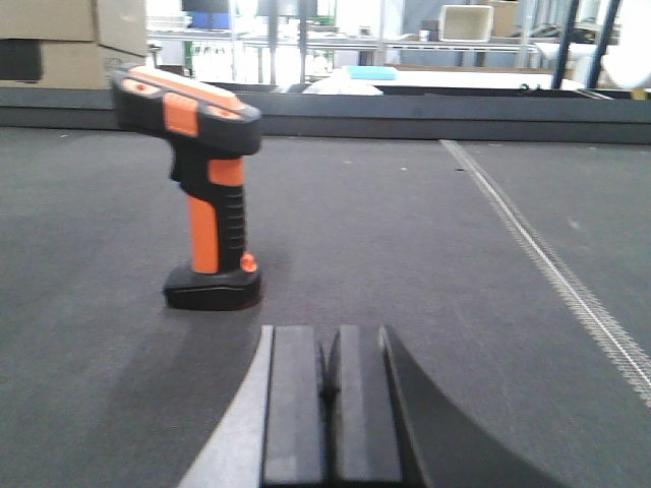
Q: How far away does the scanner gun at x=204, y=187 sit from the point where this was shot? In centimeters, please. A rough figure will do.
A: 38 centimeters, roughly.
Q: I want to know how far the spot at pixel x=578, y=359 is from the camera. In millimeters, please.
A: 363 millimeters.
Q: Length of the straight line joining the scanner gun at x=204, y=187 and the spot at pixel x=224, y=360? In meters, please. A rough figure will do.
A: roughly 0.13 meters
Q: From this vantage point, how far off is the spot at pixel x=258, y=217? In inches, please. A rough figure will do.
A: Its depth is about 24 inches.
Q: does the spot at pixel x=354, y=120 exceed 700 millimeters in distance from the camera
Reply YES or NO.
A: YES
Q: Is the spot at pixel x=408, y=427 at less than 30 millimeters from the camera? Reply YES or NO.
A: NO
